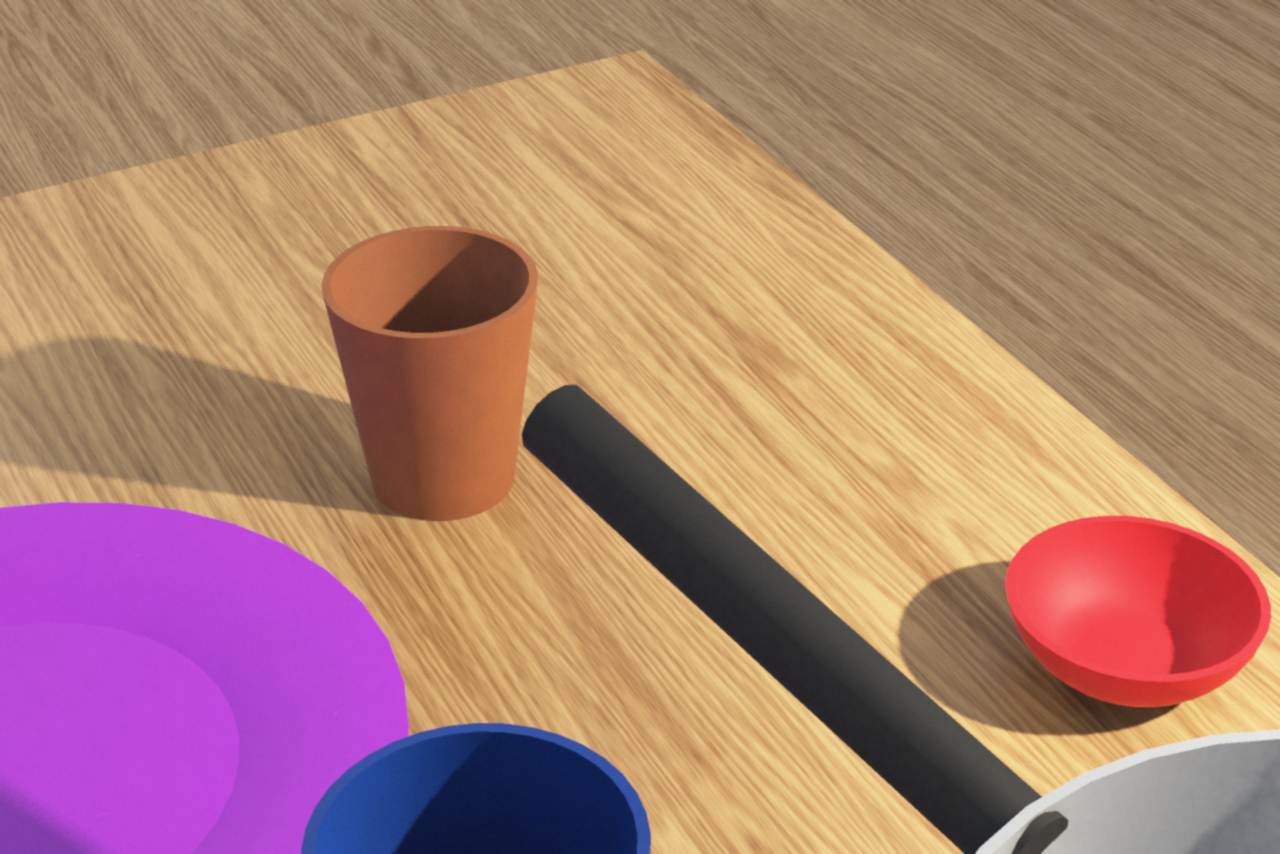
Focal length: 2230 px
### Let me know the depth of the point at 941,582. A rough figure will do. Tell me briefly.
The depth of the point at 941,582 is 745 mm.

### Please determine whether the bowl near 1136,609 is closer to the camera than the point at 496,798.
No

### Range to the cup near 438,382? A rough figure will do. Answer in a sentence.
The camera sees the cup near 438,382 at a depth of 730 mm.

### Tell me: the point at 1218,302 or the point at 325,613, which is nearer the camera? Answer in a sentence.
Comparing the point at 1218,302 with the point at 325,613, the nearer to the camera is the point at 325,613.

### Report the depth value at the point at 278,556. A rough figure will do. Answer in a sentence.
The camera is separated from the point at 278,556 by 735 mm.

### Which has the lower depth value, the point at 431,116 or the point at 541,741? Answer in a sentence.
Of the point at 431,116 and the point at 541,741, the one in front from the camera's view is the point at 541,741.

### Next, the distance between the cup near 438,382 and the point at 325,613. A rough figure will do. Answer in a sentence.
The real-world distance between the cup near 438,382 and the point at 325,613 is approximately 84 mm.

